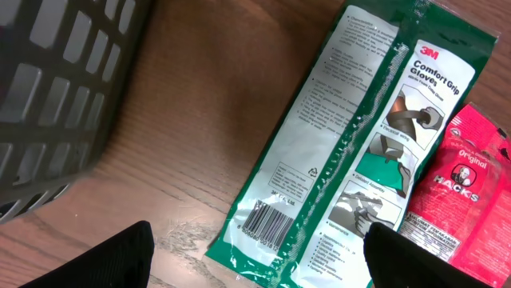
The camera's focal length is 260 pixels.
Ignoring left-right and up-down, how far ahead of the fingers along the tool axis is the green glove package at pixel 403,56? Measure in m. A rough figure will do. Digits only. 0.17
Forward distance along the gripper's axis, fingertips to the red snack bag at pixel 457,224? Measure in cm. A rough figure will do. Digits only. 9
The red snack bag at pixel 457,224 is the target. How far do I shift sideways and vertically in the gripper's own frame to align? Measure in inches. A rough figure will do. right by 6, down by 3
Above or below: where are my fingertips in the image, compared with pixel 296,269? above
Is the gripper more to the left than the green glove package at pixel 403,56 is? yes
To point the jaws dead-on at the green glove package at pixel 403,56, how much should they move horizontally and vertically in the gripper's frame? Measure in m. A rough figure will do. right by 0.13, up by 0.04
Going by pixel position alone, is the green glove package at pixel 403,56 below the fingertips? no
